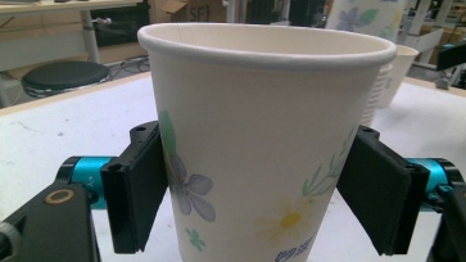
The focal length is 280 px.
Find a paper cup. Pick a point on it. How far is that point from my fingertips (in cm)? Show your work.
Where the fingertips would meet: pixel (249, 155), depth: about 11.4 cm
Paper cup: pixel (406, 55), depth: about 36.3 cm
Ahead = object depth - fingertip depth = 36.3 - 11.4 = 24.9 cm
Right of the fingertips: about 22.7 cm
Down from the fingertips: about -11.4 cm
Distance = sqrt(ahead^2 + right^2 + down^2) = sqrt(24.9^2 + 22.7^2 + (-11.4)^2) = 35.6 cm
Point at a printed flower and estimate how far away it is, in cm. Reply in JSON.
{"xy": [289, 224], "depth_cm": 7.7}
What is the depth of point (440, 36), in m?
2.750
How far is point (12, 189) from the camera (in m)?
0.234
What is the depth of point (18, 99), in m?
1.595
